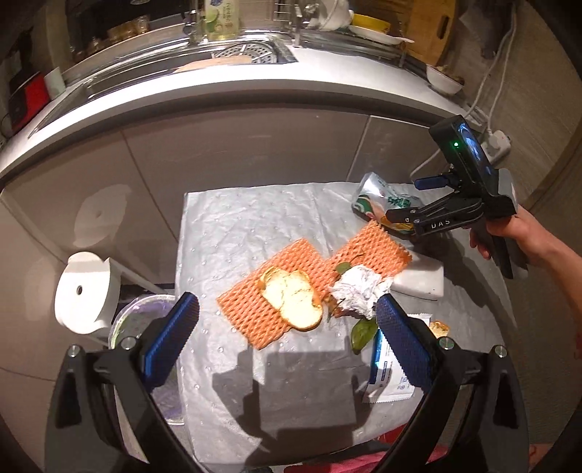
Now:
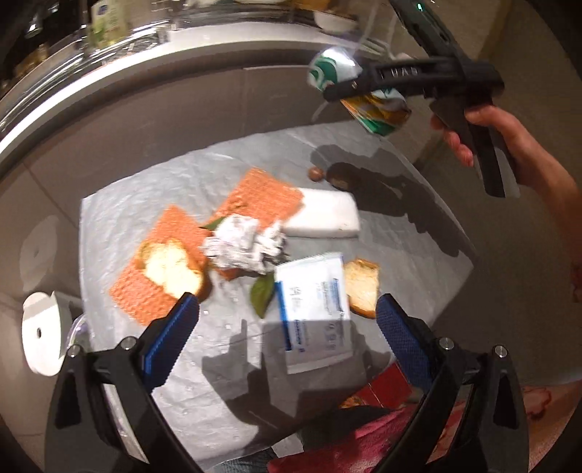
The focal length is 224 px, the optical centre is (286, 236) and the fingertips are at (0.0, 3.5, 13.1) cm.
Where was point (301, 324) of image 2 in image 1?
[388, 365]
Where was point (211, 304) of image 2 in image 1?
[317, 334]
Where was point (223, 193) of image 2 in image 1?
[341, 236]
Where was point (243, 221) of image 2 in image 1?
[369, 274]
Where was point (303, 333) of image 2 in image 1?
[387, 373]
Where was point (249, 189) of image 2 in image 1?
[367, 240]
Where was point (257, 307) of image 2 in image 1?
[355, 345]
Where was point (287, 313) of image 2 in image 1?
[380, 355]
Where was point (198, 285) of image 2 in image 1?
[317, 317]
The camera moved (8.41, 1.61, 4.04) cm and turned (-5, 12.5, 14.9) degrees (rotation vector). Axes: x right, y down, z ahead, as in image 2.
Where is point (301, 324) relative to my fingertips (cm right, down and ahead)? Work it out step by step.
Match in image 1: (388, 365)
Lens distortion: too large to triangulate
Depth ≈ 19.5 cm
Right of the camera ≈ 1.3 cm
Down from the camera ≈ 8.0 cm
Offset = (right, down, depth) - fingertips = (1.3, 8.0, 19.5) - (0.0, 3.5, 13.1) = (1.3, 4.5, 6.4) cm
Between the fingers? no
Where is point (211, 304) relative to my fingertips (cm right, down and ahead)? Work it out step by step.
Match in image 1: (317, 334)
Lens distortion: too large to triangulate
Depth ≈ 21.3 cm
Right of the camera ≈ -7.7 cm
Down from the camera ≈ 6.9 cm
Offset = (right, down, depth) - fingertips = (-7.7, 6.9, 21.3) - (0.0, 3.5, 13.1) = (-7.7, 3.4, 8.2) cm
Between the fingers? no
